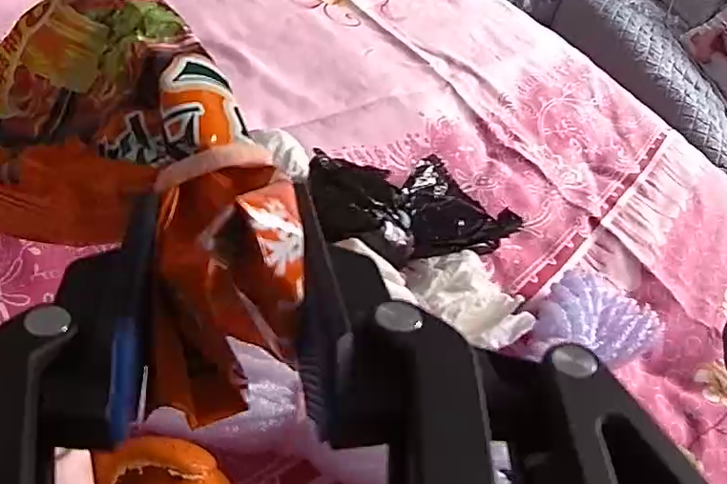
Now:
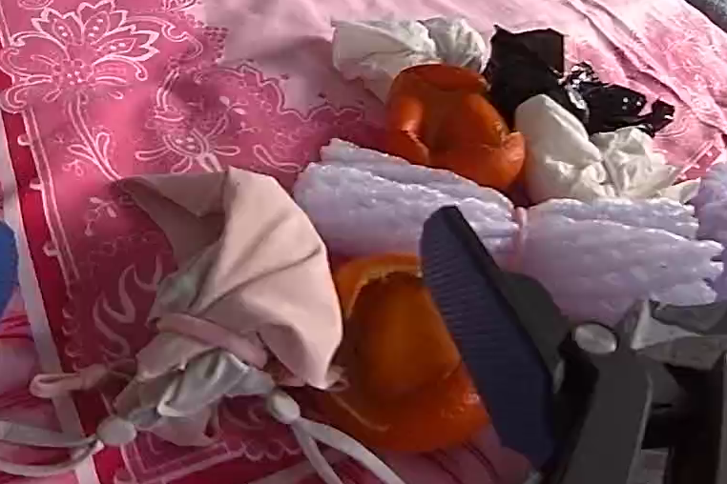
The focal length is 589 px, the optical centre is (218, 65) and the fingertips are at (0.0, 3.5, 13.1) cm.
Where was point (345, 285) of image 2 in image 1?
[104, 473]
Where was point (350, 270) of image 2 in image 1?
[108, 459]
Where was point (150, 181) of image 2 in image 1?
out of view
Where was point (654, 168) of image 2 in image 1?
[484, 302]
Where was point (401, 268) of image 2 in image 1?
[155, 463]
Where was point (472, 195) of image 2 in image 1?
[249, 375]
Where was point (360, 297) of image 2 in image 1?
out of view
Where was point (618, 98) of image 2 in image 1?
[453, 220]
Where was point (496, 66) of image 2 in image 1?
[310, 197]
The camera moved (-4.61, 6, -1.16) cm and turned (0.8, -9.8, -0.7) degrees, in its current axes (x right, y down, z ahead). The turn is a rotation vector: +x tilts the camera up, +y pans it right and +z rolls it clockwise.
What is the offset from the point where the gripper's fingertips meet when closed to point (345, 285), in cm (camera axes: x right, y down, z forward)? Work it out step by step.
Same point in image 1: (104, 473)
Lens distortion: too large to triangulate
Depth by eye ≈ 15.4 cm
Right of the camera ≈ 3.6 cm
Down from the camera ≈ 6.2 cm
Offset = (right, down, depth) - fingertips = (3.6, 6.2, 15.4) - (0.0, 3.5, 13.1) = (3.6, 2.7, 2.3) cm
Between the fingers? no
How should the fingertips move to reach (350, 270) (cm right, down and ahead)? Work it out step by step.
Same point in image 1: (108, 459)
Lens distortion: too large to triangulate
Depth by eye ≈ 15.8 cm
Right of the camera ≈ 3.8 cm
Down from the camera ≈ 5.8 cm
Offset = (right, down, depth) - fingertips = (3.8, 5.8, 15.8) - (0.0, 3.5, 13.1) = (3.8, 2.3, 2.7) cm
Between the fingers? no
